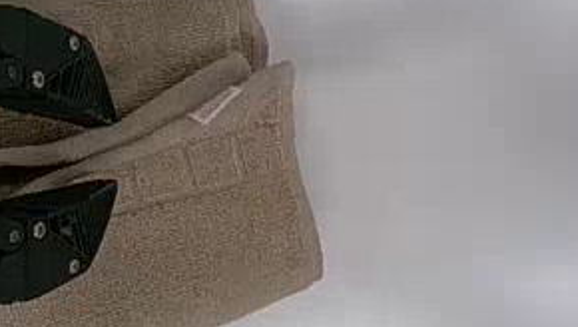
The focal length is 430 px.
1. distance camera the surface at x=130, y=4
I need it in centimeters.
21.2 cm
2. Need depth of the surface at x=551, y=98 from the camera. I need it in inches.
16.5 in
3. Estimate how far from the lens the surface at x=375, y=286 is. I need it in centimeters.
35.5 cm
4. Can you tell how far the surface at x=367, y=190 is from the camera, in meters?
0.339 m
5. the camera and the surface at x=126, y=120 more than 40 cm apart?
No
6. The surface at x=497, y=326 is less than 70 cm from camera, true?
Yes
